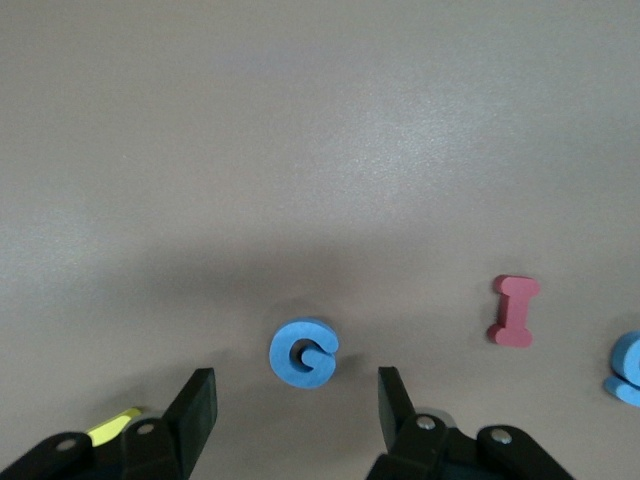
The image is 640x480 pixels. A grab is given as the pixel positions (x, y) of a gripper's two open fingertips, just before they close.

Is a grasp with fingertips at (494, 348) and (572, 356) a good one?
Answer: No

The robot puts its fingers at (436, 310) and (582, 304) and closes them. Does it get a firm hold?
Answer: Yes

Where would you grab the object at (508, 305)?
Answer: [[494, 255], [520, 360]]

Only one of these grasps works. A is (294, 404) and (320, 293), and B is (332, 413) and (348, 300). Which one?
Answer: A

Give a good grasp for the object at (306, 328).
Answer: [[250, 337], [358, 361]]

